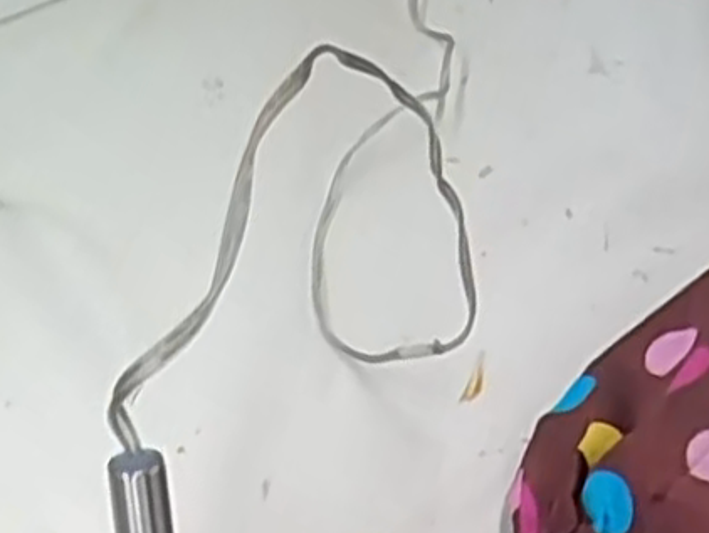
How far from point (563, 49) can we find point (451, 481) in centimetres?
22.9

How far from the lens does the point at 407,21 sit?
48.8cm

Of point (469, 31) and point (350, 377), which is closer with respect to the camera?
point (350, 377)

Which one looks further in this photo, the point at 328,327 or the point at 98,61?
the point at 98,61

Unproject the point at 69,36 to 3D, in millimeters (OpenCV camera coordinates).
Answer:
(-134, -108, 489)

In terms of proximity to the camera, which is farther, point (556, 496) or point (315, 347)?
point (315, 347)

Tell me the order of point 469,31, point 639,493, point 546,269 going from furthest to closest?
point 469,31 > point 546,269 > point 639,493

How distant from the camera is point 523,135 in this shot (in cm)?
41.4

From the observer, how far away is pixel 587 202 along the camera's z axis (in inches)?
15.16

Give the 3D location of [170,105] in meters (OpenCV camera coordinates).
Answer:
(-0.080, -0.070, 0.451)

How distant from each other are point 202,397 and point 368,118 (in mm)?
148

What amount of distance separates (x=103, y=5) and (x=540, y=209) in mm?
255

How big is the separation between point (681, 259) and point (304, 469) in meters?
0.152

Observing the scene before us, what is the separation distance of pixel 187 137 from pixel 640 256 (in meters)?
0.189

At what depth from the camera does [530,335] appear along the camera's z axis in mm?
344

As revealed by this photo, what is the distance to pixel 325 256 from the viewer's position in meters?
0.373

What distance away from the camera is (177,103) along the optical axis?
0.452 metres

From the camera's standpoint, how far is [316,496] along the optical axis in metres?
0.305

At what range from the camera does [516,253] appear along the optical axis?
1.215ft

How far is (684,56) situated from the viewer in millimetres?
438

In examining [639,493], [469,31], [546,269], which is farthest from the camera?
[469,31]

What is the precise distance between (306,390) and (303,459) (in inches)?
1.00

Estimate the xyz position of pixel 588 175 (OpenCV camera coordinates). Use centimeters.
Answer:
(8.9, -3.4, 39.4)
